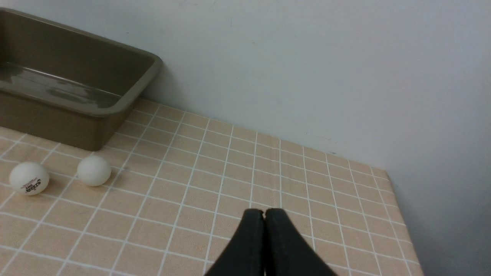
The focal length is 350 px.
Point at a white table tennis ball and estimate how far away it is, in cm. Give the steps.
Position in the image: (94, 167)
Endpoints: (82, 159), (105, 181)
Apparent span = sqrt((105 - 82)**2 + (181 - 159)**2) = 32 px
Real span ~ 3.9 cm
Distance = focal length * real span / apparent span = 350 * 3.9 / 32 = 42.7 cm
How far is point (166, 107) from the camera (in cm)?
66.1
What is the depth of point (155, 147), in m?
0.56
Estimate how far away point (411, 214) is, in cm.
76.3
